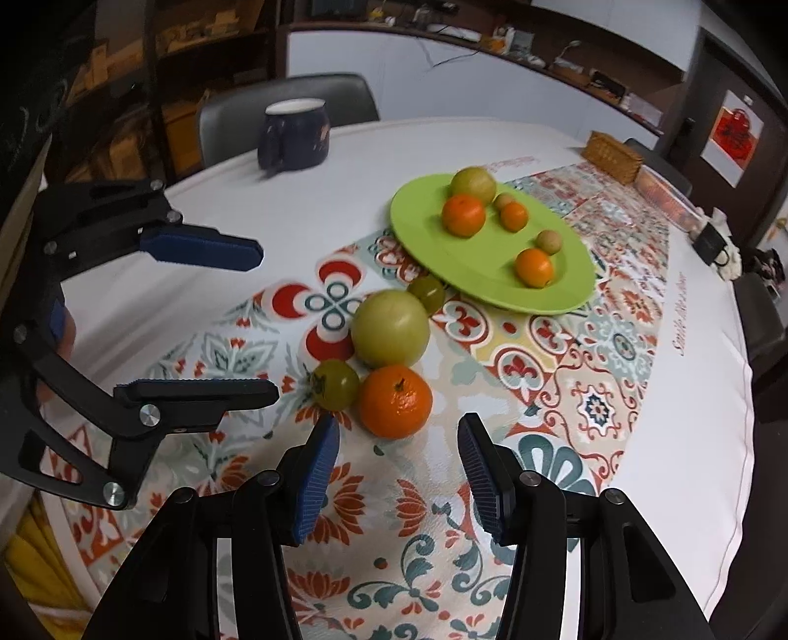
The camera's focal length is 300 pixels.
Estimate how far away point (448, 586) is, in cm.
12.2
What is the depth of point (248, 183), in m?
0.31
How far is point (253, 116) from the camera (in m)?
0.36
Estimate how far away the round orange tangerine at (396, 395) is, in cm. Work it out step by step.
Real size ≈ 3.9 cm
Opposite edges: (387, 438), (403, 365)
Apparent size = √((403 − 387)² + (438 − 365)²) = 75 px
Distance = focal length × real size / apparent size = 300 × 3.9 / 75 = 15.6 cm
